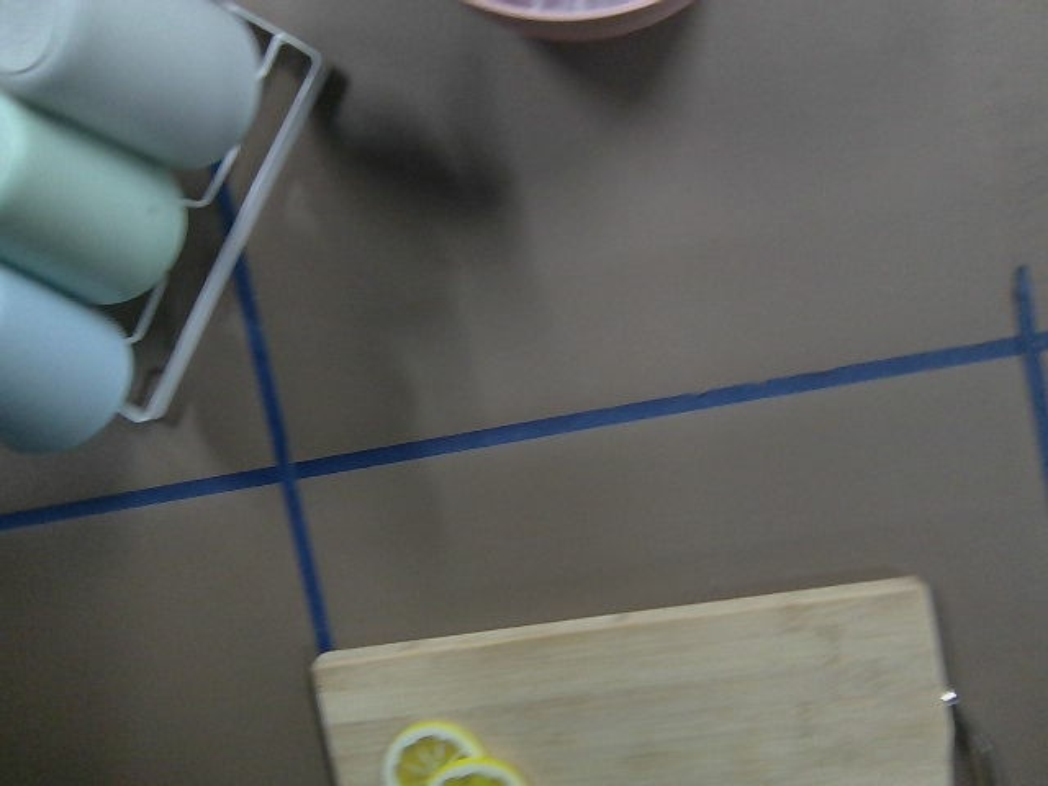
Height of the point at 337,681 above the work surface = 0.016 metres
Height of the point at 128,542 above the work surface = 0.000 metres
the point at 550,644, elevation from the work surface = 0.017 metres
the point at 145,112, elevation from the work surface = 0.124 metres
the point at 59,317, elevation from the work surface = 0.117 metres
